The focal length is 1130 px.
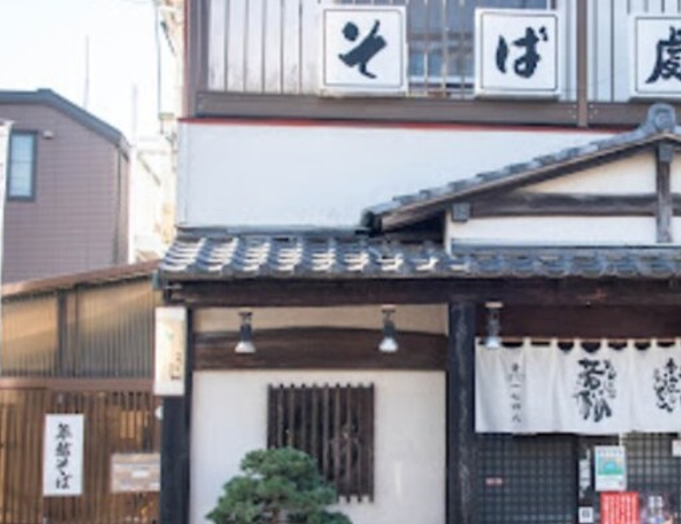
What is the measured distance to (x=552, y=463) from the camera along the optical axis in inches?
427

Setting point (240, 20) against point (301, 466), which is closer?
point (301, 466)

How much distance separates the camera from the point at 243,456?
10.3 m

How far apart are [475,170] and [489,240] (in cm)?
142

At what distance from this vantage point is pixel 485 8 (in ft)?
38.7

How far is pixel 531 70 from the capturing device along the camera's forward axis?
1127 cm

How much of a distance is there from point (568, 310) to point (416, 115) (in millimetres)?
2449

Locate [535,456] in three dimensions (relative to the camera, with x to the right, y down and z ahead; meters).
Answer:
(1.86, 1.86, 10.83)

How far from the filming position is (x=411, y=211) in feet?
32.7

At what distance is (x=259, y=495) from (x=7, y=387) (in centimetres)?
320

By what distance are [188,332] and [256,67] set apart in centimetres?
307

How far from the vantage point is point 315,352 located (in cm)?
1056

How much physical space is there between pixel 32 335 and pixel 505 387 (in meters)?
4.63

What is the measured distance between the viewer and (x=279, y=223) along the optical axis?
36.5ft

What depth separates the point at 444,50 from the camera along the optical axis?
38.7 ft

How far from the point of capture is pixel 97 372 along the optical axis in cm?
1111

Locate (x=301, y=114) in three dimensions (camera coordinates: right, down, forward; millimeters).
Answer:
(-381, -1462, 11194)

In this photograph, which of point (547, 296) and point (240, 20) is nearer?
point (547, 296)

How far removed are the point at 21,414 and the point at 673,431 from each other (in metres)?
6.22

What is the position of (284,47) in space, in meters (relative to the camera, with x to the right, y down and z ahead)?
(-0.58, -2.24, 11.81)
